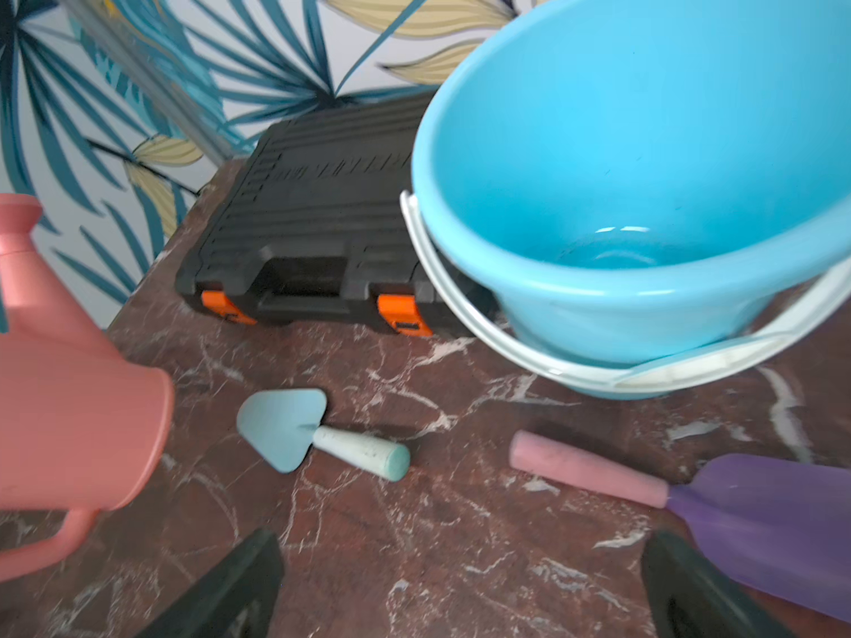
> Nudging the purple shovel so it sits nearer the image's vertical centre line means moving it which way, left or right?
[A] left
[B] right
[A]
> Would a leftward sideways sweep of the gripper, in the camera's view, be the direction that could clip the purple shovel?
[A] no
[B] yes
[A]
